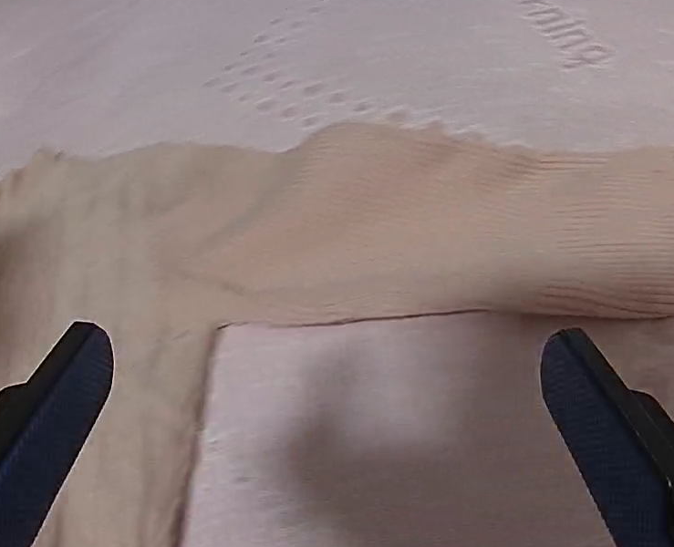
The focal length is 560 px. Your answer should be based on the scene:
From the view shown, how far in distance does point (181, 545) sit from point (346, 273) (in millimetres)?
140

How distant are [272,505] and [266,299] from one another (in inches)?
3.95

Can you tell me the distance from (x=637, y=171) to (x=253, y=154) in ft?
0.726

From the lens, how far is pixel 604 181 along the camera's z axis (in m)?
0.248

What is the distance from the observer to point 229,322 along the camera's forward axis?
261 mm

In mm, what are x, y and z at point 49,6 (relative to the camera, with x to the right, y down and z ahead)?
(-502, -444, 805)

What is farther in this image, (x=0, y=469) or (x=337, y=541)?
(x=337, y=541)

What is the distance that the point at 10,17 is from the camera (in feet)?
2.878

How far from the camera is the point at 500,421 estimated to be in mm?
195

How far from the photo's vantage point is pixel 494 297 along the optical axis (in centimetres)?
22.8

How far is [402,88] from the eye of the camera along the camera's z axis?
343 mm

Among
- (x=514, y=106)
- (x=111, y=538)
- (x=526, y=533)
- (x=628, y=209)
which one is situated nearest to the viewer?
(x=526, y=533)

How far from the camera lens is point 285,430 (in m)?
0.218

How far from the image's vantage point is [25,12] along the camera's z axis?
2.804ft

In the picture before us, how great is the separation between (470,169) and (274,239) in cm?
10.6

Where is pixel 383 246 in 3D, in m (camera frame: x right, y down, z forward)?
(0.022, -0.012, 0.264)

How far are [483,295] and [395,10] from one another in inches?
11.41

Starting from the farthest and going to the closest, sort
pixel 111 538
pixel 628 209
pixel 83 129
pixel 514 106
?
pixel 83 129, pixel 514 106, pixel 628 209, pixel 111 538

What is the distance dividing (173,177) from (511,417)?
0.832ft

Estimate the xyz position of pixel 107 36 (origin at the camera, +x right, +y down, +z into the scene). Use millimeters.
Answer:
(-274, -272, 585)

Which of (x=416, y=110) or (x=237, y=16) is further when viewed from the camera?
(x=237, y=16)

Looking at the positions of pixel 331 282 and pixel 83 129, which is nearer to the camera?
pixel 331 282

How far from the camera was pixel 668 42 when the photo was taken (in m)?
0.296
